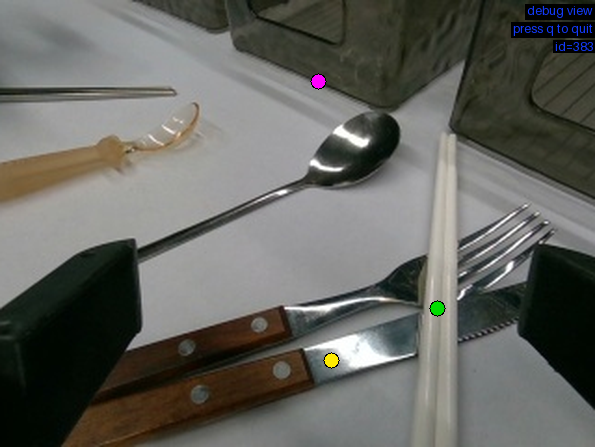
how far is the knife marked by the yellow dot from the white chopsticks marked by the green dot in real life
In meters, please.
0.043 m.
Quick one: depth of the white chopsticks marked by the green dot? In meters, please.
0.146 m.
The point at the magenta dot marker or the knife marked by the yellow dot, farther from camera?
The point at the magenta dot marker.
